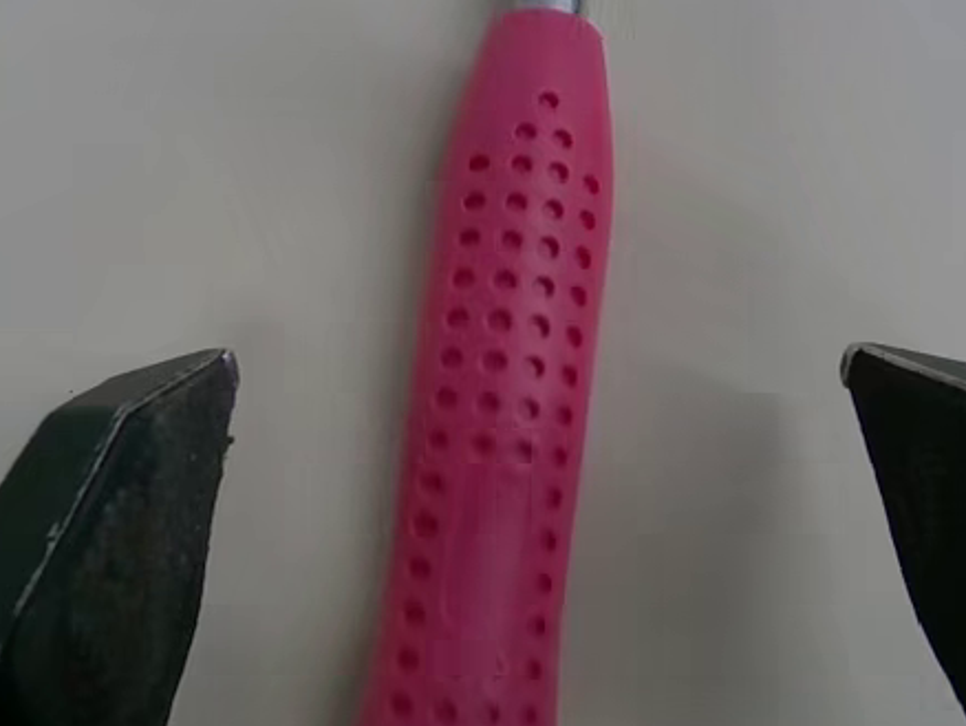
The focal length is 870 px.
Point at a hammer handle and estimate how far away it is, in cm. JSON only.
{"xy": [499, 537], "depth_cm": 9.8}
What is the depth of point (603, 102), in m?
0.11
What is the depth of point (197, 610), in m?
0.08
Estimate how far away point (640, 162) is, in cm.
11.8
